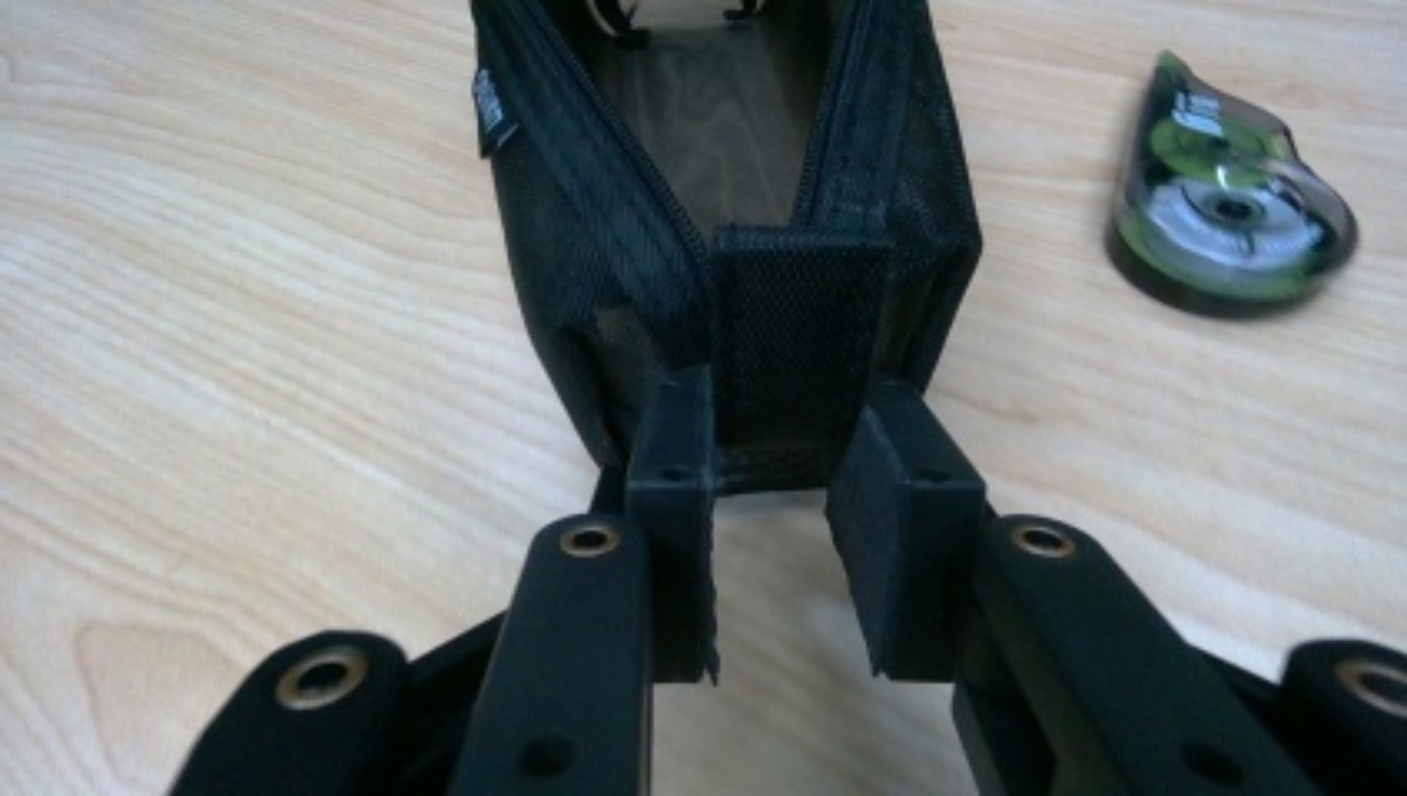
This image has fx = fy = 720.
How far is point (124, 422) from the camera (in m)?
0.170
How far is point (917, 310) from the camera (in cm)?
10.5
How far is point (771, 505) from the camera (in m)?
0.145
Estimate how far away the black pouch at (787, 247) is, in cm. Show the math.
Physical size ≈ 6.7 cm
Opposite edges: (509, 247), (977, 247)
Size in the image = 977 − 509 = 468 px
Distance from the camera = focal length × physical size ÷ size in the image = 720 × 6.7 ÷ 468 = 10.3 cm
